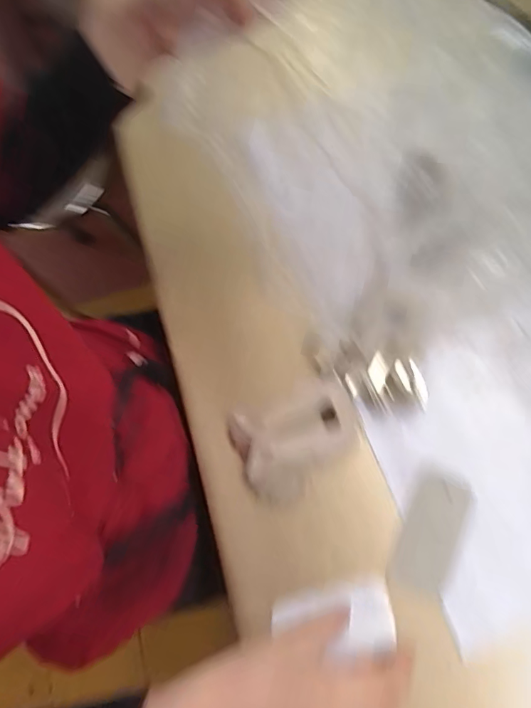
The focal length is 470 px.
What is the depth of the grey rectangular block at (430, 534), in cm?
42.5
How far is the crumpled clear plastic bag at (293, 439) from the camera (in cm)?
44.5
